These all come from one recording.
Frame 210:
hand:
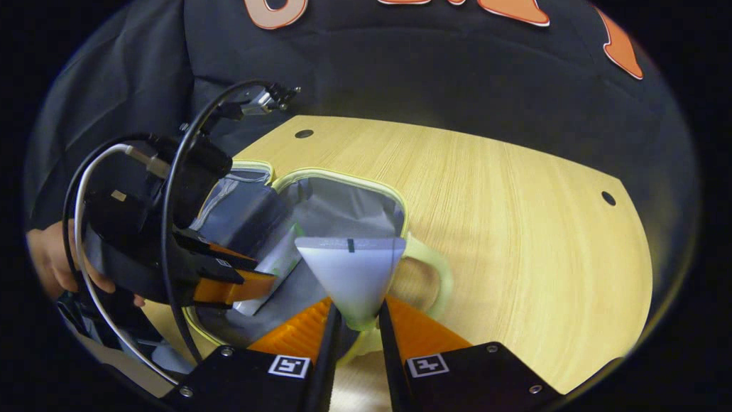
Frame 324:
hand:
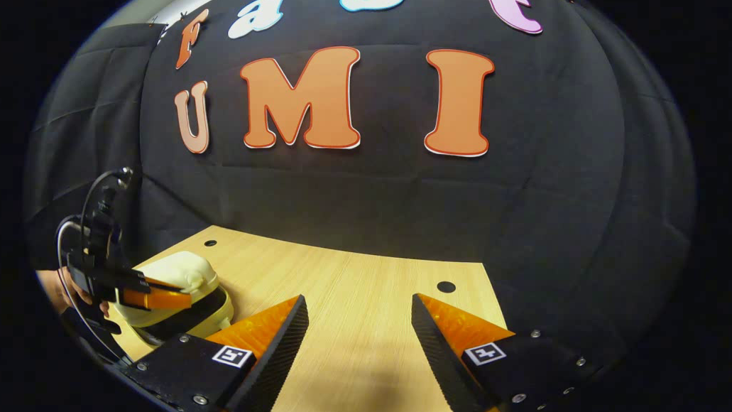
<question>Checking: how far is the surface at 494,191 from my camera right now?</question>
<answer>The surface at 494,191 lies at roughly 53.8cm from the camera.</answer>
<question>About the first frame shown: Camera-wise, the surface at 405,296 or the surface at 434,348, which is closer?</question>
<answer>Weighing the surface at 405,296 against the surface at 434,348 for camera distance, the nearer is the surface at 434,348.</answer>
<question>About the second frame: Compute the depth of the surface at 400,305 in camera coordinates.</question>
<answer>The depth of the surface at 400,305 is 48.6cm.</answer>
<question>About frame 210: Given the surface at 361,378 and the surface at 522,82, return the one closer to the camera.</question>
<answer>Looking at the surface at 361,378 and the surface at 522,82, what sits nearer the lens is the surface at 361,378.</answer>
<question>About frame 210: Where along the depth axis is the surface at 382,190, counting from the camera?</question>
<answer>The z-distance from the camera to the surface at 382,190 is 30.8cm.</answer>
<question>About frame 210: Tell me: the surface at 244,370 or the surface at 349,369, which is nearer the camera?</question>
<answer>Looking at the surface at 244,370 and the surface at 349,369, what sits nearer the lens is the surface at 244,370.</answer>
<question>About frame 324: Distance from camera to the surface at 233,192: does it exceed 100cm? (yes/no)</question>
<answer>No.</answer>
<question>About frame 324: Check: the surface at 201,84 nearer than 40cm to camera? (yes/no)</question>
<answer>No.</answer>
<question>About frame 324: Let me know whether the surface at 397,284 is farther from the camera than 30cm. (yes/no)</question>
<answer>Yes.</answer>
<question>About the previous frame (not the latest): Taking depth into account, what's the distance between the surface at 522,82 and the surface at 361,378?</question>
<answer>The 3D distance between the surface at 522,82 and the surface at 361,378 comes to 66.0cm.</answer>
